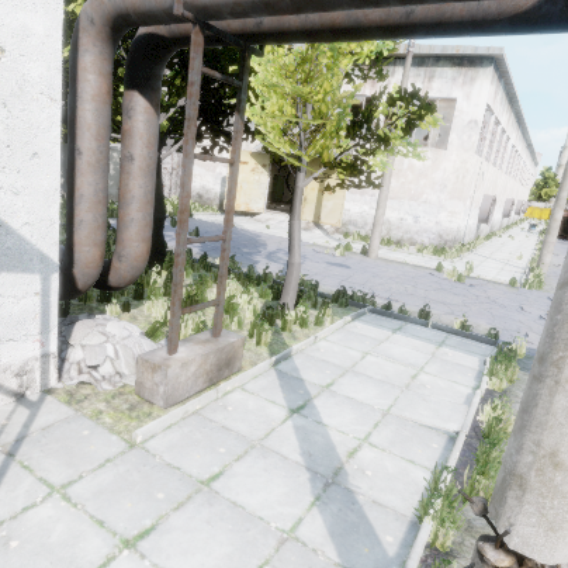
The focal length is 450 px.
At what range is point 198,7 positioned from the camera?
16.2 feet

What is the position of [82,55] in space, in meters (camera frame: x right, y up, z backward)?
(-2.72, 3.06, -5.87)

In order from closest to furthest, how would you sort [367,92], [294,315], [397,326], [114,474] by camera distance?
[114,474]
[294,315]
[397,326]
[367,92]

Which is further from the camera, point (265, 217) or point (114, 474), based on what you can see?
point (265, 217)

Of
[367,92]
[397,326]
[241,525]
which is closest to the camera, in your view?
[241,525]

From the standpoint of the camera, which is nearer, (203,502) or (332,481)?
(203,502)

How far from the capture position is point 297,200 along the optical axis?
10335 millimetres

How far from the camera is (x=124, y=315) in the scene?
904 centimetres

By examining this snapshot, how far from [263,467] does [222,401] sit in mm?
1471

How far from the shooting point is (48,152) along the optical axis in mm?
5193

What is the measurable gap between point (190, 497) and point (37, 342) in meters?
2.91

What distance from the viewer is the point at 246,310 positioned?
9.99 metres

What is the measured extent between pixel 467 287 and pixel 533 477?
1553 cm

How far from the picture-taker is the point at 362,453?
563 centimetres

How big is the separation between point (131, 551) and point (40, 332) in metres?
3.14

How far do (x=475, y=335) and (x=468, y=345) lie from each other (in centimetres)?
50

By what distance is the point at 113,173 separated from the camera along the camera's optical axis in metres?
27.5

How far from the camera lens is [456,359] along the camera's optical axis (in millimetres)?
9347

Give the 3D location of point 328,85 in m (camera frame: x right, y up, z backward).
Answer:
(0.77, 3.55, -8.06)

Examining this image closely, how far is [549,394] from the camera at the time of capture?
2246mm

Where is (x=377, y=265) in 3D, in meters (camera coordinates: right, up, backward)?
(3.81, 0.78, -18.86)

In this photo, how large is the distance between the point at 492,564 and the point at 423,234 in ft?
79.9

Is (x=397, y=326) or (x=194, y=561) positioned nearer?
(x=194, y=561)
